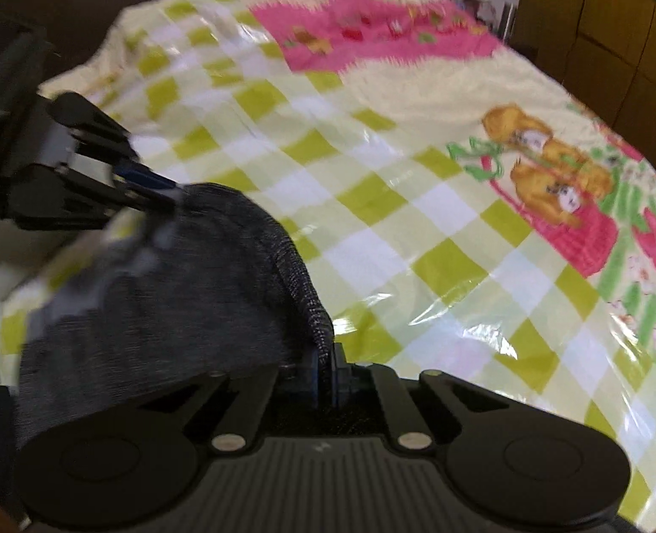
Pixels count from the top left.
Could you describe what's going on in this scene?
A black gripper in the foreground pinches the edge of a dark grey piece of fabric, while another black gripper is visible at the left. Beneath them is a shiny covering with green and white checks, decorated with cartoon bears and pink patches. Brown panels show in the upper right corner.
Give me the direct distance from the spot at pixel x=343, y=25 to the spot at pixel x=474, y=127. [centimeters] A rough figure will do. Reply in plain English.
The spot at pixel x=474, y=127 lies at a distance from the spot at pixel x=343, y=25 of about 39 cm.
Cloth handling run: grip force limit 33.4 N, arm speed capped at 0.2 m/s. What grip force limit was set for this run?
33.4 N
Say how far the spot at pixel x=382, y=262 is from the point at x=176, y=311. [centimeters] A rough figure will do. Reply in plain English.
distance from the spot at pixel x=382, y=262 to the point at x=176, y=311 is roughly 17 cm
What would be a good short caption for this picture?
Grippers handling dark fabric over a checked cover
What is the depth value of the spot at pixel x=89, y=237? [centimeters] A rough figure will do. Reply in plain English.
The distance from the camera to the spot at pixel x=89, y=237 is 28 cm.
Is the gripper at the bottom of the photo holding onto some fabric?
Yes, it is.
